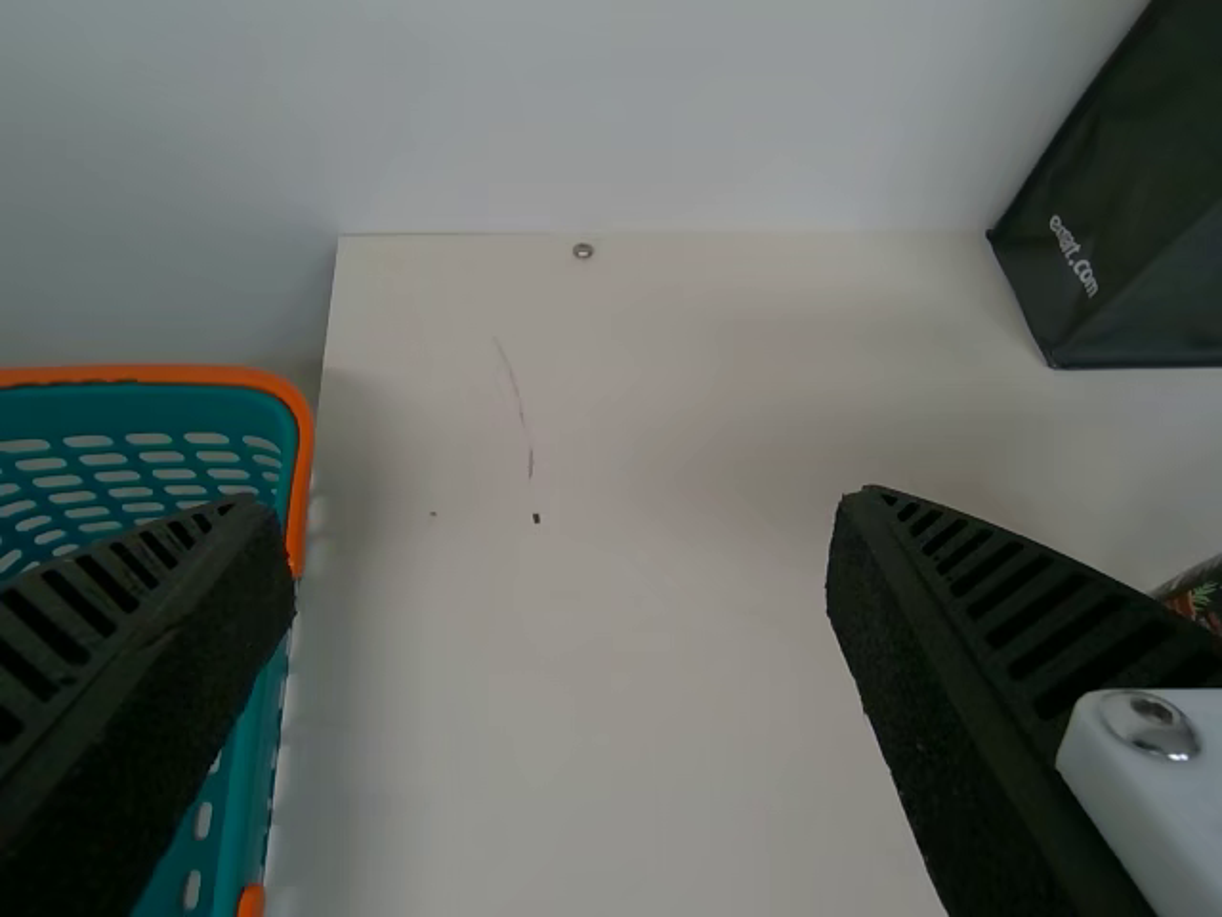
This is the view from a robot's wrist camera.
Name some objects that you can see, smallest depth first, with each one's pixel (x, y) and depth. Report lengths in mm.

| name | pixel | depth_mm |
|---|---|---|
| teal plastic basket | [84, 463] | 448 |
| black fabric bag | [1110, 251] | 459 |

